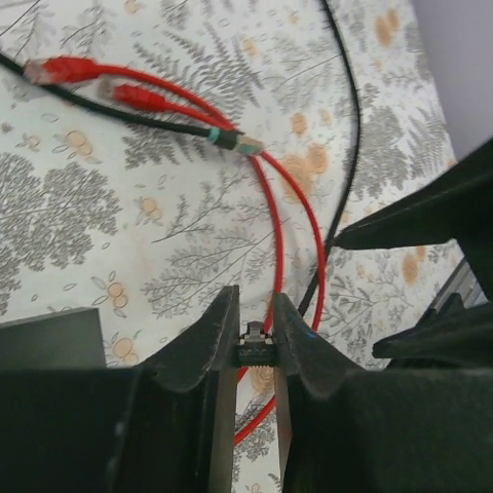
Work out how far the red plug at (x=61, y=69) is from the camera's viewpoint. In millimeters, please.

Depth: 223 mm.

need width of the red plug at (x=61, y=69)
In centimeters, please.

I'd put it at 1.5 cm.

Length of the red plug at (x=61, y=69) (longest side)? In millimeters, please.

It comes to about 42 mm.

